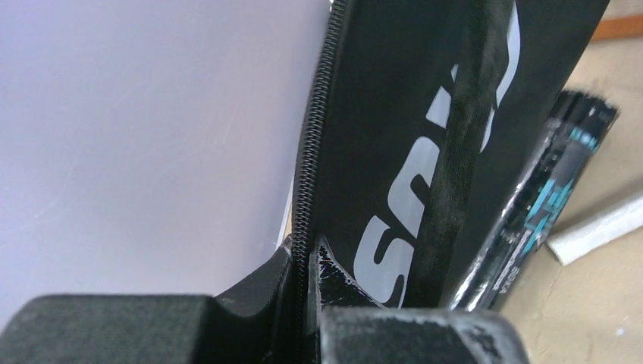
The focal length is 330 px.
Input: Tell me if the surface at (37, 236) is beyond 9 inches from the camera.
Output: Yep.
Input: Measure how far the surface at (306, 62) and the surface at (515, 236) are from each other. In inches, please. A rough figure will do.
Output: Approx. 18 inches.
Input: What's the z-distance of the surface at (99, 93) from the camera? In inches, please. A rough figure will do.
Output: Approx. 13 inches.
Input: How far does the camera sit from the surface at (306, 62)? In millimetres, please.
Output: Approx. 595 millimetres.
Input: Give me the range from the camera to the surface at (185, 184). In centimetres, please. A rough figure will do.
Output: Approx. 42 centimetres.
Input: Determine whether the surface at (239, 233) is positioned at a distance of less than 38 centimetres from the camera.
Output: Nope.
